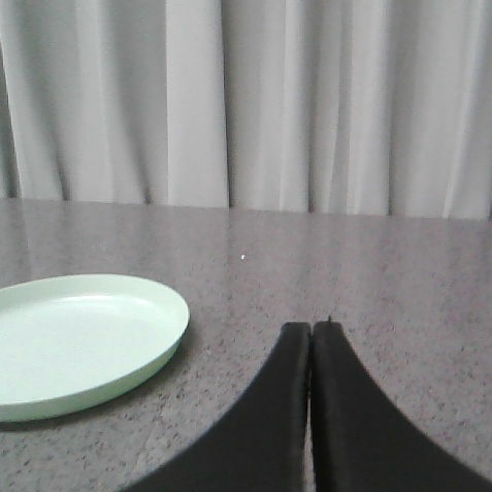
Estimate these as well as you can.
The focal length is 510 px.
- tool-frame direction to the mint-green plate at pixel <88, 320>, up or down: down
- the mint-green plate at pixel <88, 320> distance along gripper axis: 28 centimetres
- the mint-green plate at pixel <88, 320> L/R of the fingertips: left
